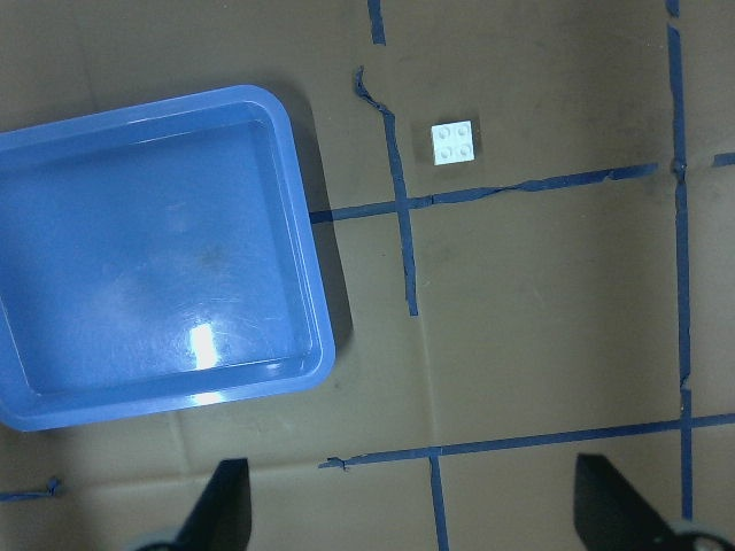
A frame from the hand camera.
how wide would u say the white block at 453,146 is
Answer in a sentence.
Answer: The white block at 453,146 is roughly 3.1 centimetres across.
